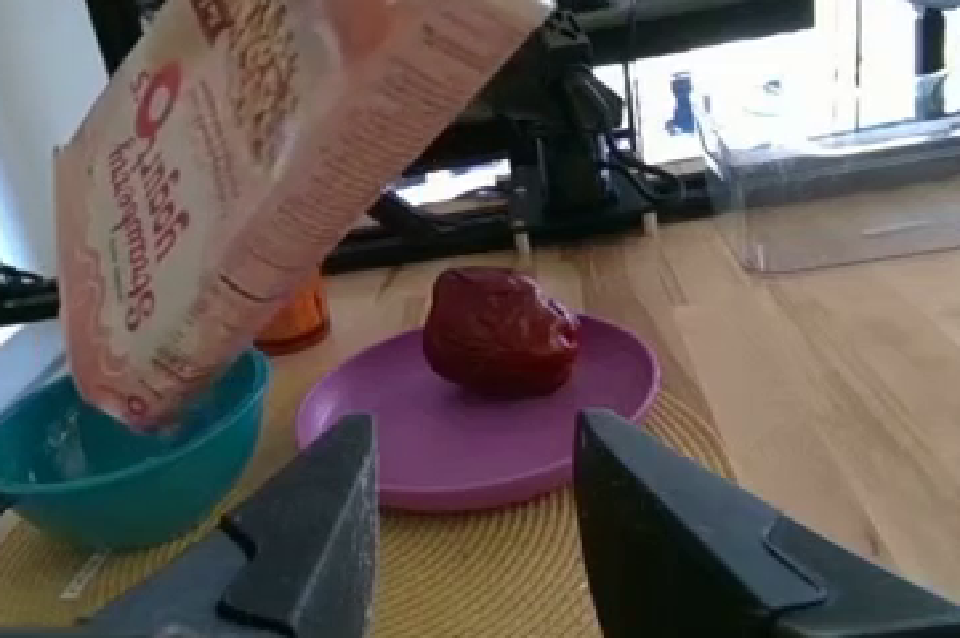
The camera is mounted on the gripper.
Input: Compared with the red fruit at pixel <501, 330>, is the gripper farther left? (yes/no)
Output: Yes.
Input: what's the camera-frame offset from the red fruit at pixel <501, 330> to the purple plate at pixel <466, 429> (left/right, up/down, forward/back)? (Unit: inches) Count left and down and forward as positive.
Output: (+0.7, +2.1, +0.4)
